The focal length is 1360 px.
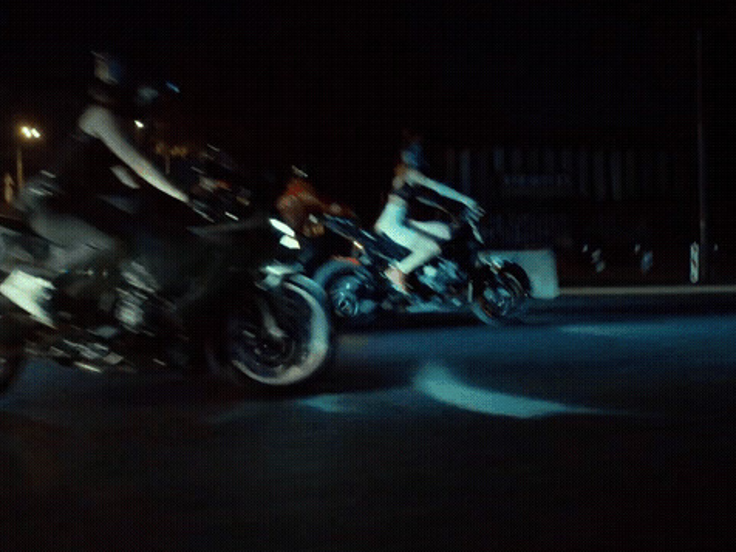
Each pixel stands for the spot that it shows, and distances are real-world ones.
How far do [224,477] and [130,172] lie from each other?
259cm

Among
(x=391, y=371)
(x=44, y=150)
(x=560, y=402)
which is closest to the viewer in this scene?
(x=560, y=402)

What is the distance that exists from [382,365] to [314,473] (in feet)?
14.2

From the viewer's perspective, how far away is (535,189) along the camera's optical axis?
35.5 meters

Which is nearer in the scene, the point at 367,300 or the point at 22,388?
the point at 22,388

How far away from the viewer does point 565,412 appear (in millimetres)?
8384

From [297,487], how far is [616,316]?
10.0m

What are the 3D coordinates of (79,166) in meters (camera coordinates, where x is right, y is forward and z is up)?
(-1.73, 8.12, 0.66)

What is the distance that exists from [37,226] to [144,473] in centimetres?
219

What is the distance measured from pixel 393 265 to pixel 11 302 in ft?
21.8

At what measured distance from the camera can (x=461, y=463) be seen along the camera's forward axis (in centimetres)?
681

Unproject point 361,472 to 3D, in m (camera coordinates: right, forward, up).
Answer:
(-0.03, 6.61, -0.95)

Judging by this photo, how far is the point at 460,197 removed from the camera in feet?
46.8

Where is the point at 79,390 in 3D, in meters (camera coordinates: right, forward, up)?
(-2.03, 9.51, -0.80)

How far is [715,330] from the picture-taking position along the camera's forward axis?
13.6m

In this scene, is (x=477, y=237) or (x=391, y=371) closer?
(x=391, y=371)

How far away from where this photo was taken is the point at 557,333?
1346cm

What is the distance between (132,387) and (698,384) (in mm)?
3994

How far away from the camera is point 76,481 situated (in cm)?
639

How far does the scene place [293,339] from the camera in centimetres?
896

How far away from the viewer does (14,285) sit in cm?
808

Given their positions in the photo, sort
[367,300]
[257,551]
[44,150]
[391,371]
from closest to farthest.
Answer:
[257,551] < [391,371] < [367,300] < [44,150]

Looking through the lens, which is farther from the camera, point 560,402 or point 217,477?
point 560,402
